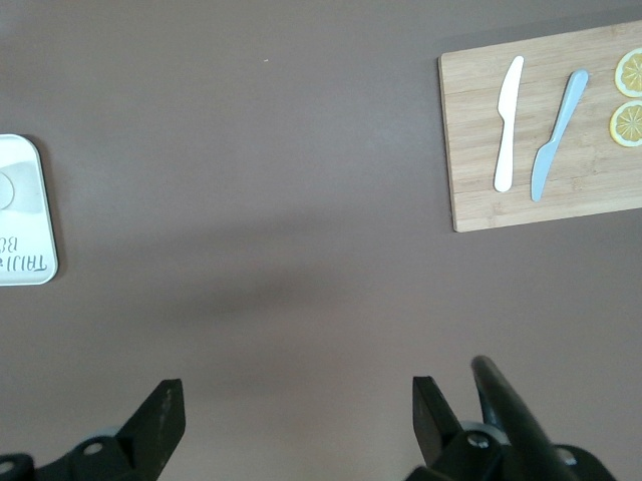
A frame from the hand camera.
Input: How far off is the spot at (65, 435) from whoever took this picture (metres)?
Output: 0.636
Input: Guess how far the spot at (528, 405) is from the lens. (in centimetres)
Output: 59.6
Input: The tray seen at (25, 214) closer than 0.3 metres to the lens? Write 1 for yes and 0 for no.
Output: 0
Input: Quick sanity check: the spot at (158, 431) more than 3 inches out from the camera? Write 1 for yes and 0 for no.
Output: 1
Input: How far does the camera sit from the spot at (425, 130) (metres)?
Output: 0.530
